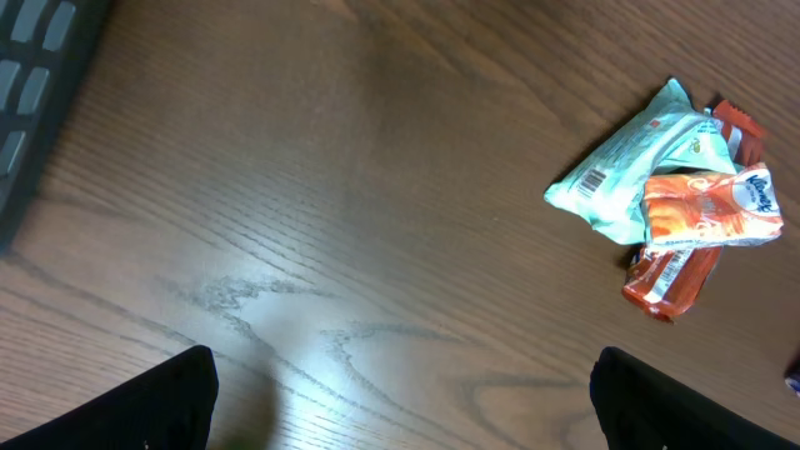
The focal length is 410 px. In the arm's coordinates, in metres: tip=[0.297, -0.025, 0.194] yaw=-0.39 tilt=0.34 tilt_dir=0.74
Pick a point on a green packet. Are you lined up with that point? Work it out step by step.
Green packet: at (670, 139)
Going straight down, the gripper lands at: (360, 229)
Offset right in the image ≈ 0.199 m
Offset up in the image ≈ 0.066 m
Image right, in the arm's axes = (cos(yaw), sin(yaw)) = (cos(-0.39), sin(-0.39)) = (0.925, -0.380)
Image up, in the arm's axes = (-sin(yaw), cos(yaw)) = (0.380, 0.925)
Move = offset right × image right + offset up × image up = 0.199 × (0.925, -0.380) + 0.066 × (0.380, 0.925) = (0.209, -0.015) m
Target = tip + move = (0.297, -0.025) + (0.209, -0.015) = (0.506, -0.040) m
Distance to move = √(0.209² + (-0.015)²) = 0.210 m
Lined up (within 0.02 m)? 0.210 ≥ 0.02, so no
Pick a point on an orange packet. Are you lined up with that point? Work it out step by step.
Orange packet: at (665, 281)
Going straight down, the gripper lands at: (360, 229)
Offset right in the image ≈ 0.222 m
Offset up in the image ≈ -0.037 m
Image right, in the arm's axes = (cos(yaw), sin(yaw)) = (cos(-0.39), sin(-0.39)) = (0.925, -0.380)
Image up, in the arm's axes = (-sin(yaw), cos(yaw)) = (0.380, 0.925)
Move = offset right × image right + offset up × image up = 0.222 × (0.925, -0.380) + (-0.037) × (0.380, 0.925) = (0.191, -0.119) m
Target = tip + move = (0.297, -0.025) + (0.191, -0.119) = (0.488, -0.144) m
Distance to move = √(0.191² + (-0.119)²) = 0.225 m
Lined up (within 0.02 m)? 0.225 ≥ 0.02, so no
